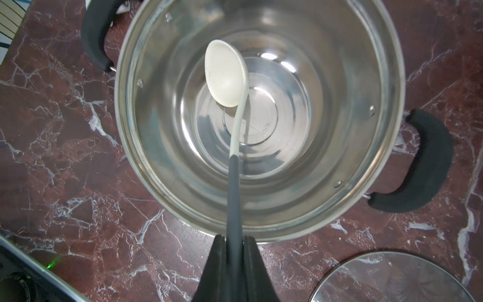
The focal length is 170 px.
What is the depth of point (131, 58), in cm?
17.4
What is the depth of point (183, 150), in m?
0.229
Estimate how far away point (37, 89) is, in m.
0.309
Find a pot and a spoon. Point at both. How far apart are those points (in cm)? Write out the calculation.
Pot: pixel (321, 50), depth: about 20.8 cm
Spoon: pixel (225, 66), depth: about 21.0 cm
Offset in the image plane: about 11.9 cm
Depth offset = 21.0 - 20.8 = 0.2 cm
Straight-line distance = sqrt(offset in the image plane^2 + depth offset^2) = sqrt(11.9^2 + 0.2^2) = 11.9 cm
